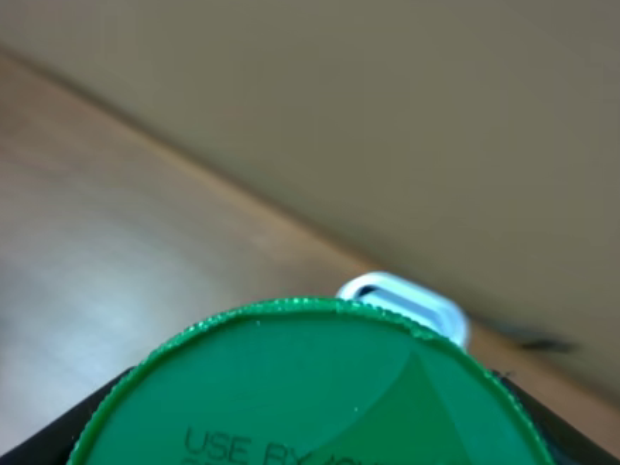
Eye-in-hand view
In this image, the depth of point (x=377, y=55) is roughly 294 millimeters.
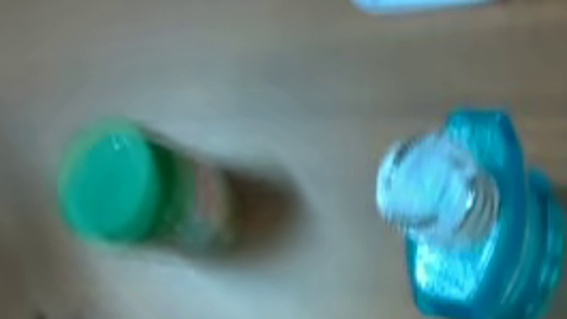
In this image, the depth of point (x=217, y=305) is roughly 419 millimeters.
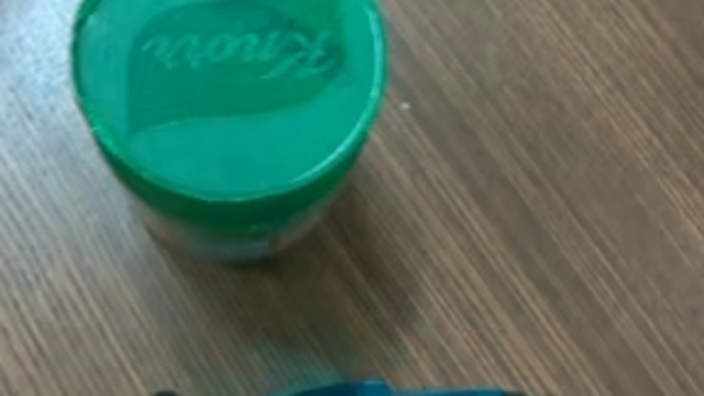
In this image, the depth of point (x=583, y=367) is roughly 246 millimeters.
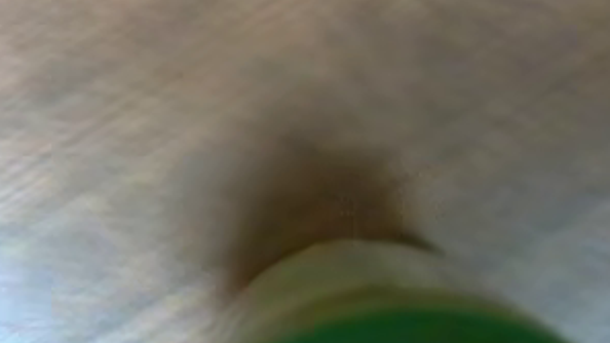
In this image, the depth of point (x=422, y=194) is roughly 139 millimeters.
